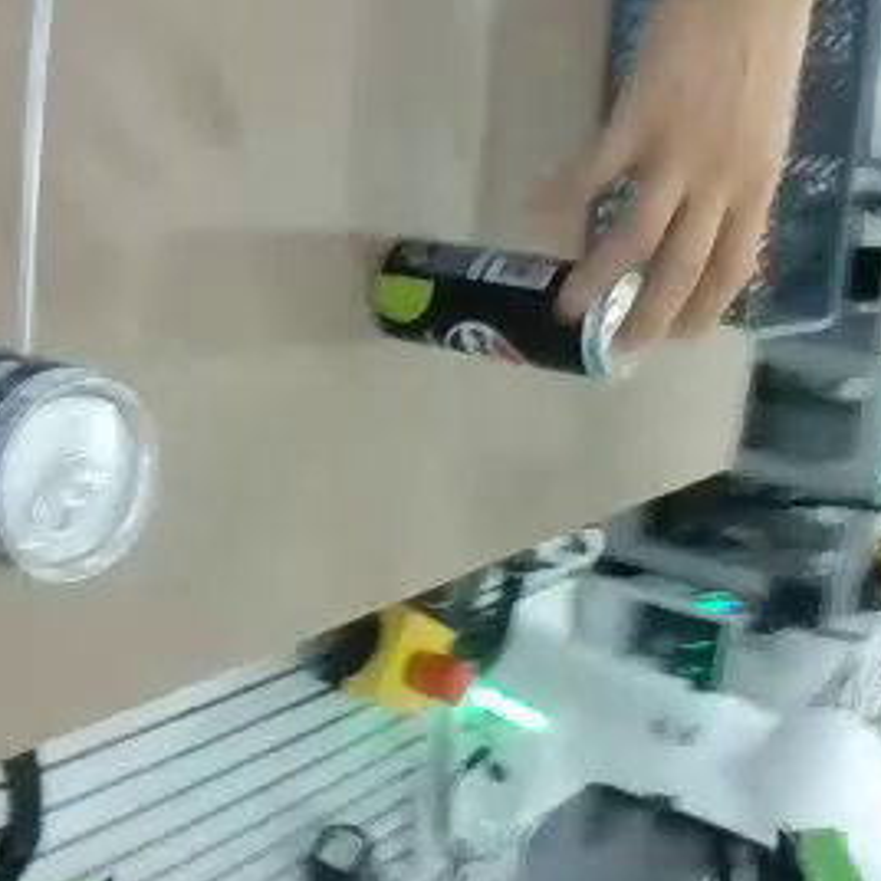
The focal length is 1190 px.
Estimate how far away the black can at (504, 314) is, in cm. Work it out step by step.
Physical size ≈ 5.2 cm
Edges: (496, 356), (517, 253)
Size in the image = sqrt((517 - 496)^2 + (356 - 253)^2) = 105 px
Distance from the camera = focal length * physical size / size in the image = 1190 * 5.2 / 105 = 58.9 cm
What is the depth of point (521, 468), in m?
0.806
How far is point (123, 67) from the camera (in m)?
0.443
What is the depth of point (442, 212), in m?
0.649
